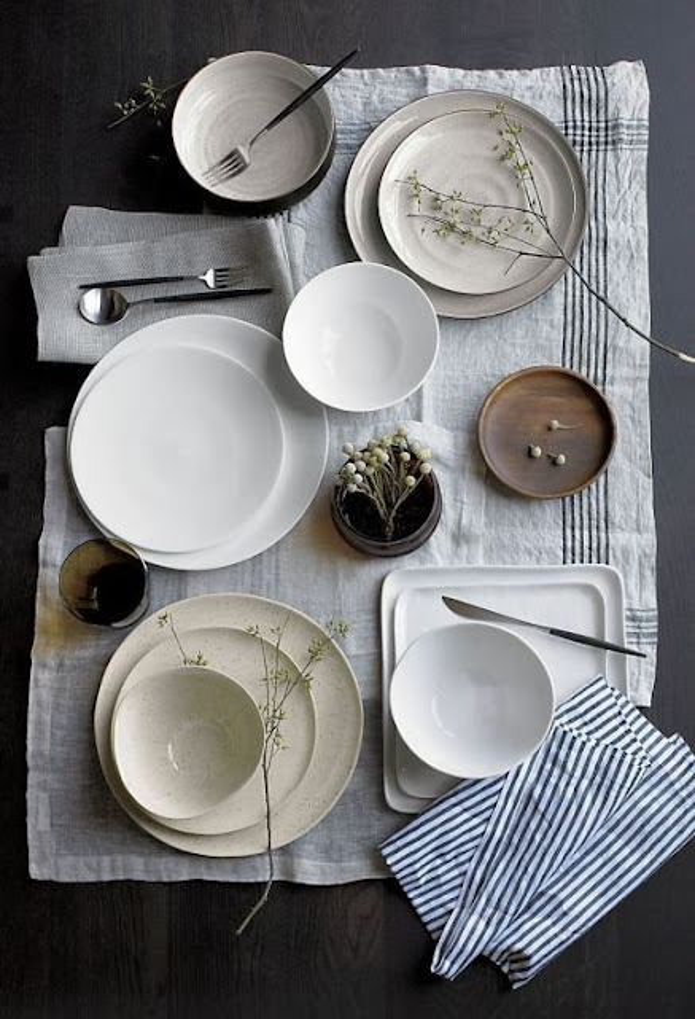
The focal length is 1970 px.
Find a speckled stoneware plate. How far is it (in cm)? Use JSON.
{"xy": [326, 715], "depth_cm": 198.4}
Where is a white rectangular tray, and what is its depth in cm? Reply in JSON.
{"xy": [506, 596], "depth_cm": 201.8}
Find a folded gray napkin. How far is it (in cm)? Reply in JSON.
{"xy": [156, 257], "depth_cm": 206.7}
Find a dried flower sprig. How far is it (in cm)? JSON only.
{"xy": [272, 710], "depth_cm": 198.0}
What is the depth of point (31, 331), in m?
2.082
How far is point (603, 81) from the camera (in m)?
2.110
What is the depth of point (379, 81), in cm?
211.1
